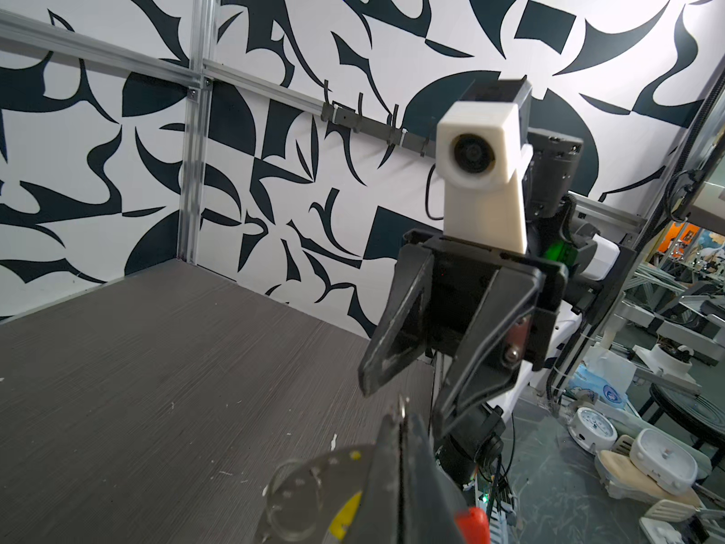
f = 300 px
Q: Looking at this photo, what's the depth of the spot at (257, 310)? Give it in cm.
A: Roughly 75.1 centimetres.
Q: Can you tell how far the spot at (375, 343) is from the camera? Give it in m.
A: That's 0.136 metres.
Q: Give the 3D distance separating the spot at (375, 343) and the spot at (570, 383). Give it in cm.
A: roughly 83.3 centimetres
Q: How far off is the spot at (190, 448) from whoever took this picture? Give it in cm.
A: Estimated at 45.3 centimetres.
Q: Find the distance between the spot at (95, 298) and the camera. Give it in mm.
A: It's roughly 660 millimetres from the lens.
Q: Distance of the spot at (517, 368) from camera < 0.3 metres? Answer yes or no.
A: Yes.
